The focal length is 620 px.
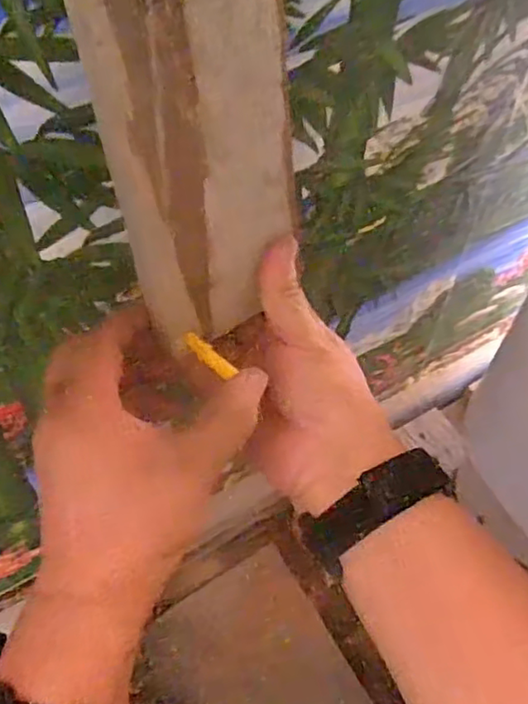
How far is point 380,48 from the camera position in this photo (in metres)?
0.341

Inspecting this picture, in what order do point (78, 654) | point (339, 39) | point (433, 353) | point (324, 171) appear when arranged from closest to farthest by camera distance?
point (78, 654), point (339, 39), point (324, 171), point (433, 353)

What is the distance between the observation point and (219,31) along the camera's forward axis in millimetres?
250

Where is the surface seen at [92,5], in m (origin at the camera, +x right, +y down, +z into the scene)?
(-0.062, -0.125, 0.217)

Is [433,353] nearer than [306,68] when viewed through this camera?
No

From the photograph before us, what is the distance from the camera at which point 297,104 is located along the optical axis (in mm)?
339

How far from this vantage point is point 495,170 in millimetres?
502

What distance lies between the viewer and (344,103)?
14.04 inches

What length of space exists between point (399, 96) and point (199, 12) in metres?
0.174

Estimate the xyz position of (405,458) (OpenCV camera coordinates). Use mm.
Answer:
(69, 52, 313)

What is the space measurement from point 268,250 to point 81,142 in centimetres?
10.9

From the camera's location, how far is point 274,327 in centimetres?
33.1

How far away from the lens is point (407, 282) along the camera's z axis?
0.556 meters

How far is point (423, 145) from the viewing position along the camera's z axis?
0.422 metres

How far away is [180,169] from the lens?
0.893 feet

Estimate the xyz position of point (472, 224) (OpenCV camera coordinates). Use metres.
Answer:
(0.179, -0.109, 0.540)

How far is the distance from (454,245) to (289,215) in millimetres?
267

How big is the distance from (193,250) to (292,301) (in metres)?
0.064

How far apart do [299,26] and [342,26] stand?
29 millimetres

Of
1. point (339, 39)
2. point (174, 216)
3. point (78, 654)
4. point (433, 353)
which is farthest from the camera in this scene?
point (433, 353)

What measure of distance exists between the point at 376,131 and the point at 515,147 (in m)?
0.162

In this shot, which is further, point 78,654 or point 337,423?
point 337,423

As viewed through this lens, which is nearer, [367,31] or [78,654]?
[78,654]
